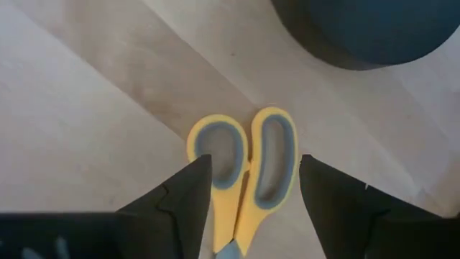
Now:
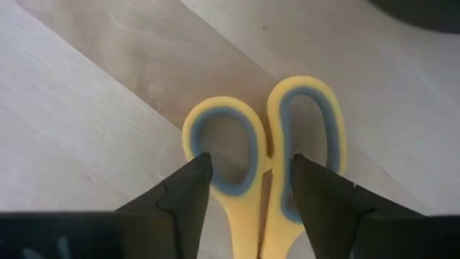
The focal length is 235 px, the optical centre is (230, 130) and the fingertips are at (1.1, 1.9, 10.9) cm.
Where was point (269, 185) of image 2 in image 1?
[246, 182]
